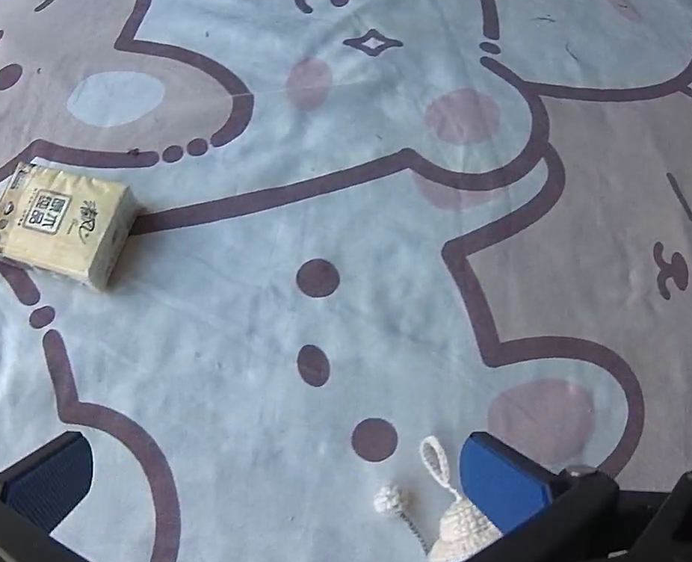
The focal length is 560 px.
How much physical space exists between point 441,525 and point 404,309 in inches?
4.23

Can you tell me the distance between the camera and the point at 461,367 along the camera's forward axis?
271 millimetres

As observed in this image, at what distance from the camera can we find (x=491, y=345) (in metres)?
0.276

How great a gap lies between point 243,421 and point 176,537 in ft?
0.212

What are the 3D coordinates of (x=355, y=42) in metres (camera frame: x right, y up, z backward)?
(0.009, 0.156, -0.343)

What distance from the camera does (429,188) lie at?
1.000 feet

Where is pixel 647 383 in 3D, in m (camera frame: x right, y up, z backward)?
(0.172, -0.054, -0.279)

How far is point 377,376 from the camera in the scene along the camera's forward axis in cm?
26.5

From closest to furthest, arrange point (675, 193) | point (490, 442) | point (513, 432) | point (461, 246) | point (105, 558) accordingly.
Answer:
point (490, 442) < point (105, 558) < point (513, 432) < point (461, 246) < point (675, 193)

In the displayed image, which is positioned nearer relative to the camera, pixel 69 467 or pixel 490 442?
pixel 69 467

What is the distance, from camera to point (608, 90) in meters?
0.356

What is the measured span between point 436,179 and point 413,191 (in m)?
0.017

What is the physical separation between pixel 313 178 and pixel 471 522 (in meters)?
0.191

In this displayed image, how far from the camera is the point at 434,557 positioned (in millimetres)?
215

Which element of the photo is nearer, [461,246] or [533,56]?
[461,246]

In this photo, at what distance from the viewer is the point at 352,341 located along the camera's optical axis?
0.270 meters

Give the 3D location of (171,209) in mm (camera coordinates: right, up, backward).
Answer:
(-93, 39, -288)

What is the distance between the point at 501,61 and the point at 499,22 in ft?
0.139

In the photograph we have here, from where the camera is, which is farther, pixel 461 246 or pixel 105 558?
pixel 461 246

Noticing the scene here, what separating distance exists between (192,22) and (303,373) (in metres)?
0.248

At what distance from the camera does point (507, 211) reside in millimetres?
305

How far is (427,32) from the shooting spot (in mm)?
353

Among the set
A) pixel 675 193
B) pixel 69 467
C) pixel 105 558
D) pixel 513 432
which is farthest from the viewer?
pixel 675 193
